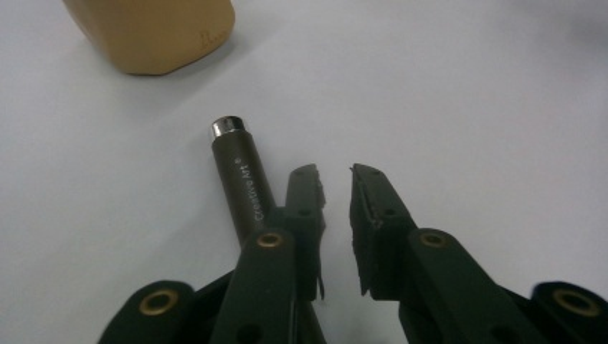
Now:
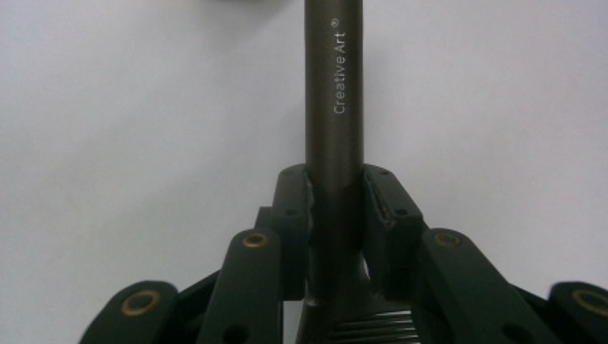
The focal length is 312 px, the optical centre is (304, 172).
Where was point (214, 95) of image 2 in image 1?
[132, 166]
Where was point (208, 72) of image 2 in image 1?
[127, 144]
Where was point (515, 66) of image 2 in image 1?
[434, 113]
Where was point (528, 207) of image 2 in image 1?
[484, 241]
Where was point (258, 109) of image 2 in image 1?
[183, 176]
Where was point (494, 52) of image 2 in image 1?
[412, 103]
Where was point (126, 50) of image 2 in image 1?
[32, 131]
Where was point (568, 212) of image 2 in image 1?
[524, 242]
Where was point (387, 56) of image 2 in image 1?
[314, 115]
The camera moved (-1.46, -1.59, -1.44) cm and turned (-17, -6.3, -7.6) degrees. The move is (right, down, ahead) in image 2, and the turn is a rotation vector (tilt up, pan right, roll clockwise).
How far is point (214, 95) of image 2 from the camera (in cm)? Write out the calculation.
In image 1: (132, 166)
Lens distortion: small
Corrected for the turn = (132, 166) rotated by (17, 6.3, 7.6) degrees = (174, 52)
Disparity in y = 52 - 95 = -43 px
Pixels from centre = 52 - 172 = -120 px
Depth = (focal length * move down - pixels from centre * move ahead) / disparity = (312 * (-1.59) - (-120) * (-1.44)) / (-43) = (-496.08 - 172.8) / (-43) = -668.88 / (-43) = 15.6 cm
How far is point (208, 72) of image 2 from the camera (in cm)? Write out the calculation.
In image 1: (127, 144)
Lens distortion: small
Corrected for the turn = (127, 144) rotated by (17, 6.3, 7.6) degrees = (169, 27)
Disparity in y = 27 - 72 = -45 px
Pixels from centre = 27 - 172 = -145 px
Depth = (focal length * move down - pixels from centre * move ahead) / disparity = (312 * (-1.59) - (-145) * (-1.44)) / (-45) = (-496.08 - 208.8) / (-45) = -704.88 / (-45) = 15.7 cm
